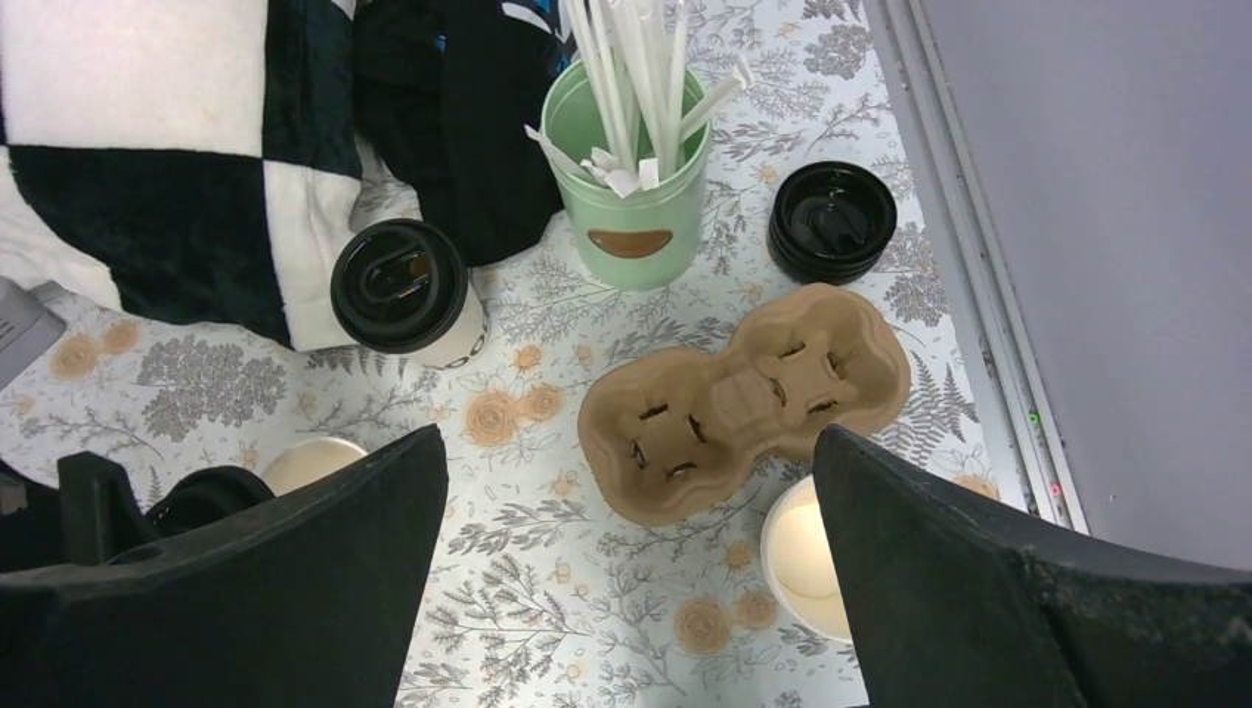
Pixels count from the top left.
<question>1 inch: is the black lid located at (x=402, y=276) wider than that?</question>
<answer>yes</answer>
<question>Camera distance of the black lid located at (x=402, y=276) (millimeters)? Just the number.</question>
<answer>406</answer>
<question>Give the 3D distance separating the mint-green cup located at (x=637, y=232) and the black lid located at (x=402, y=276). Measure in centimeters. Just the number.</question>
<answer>15.4</answer>
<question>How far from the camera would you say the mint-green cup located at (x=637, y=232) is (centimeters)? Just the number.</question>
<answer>42.4</answer>
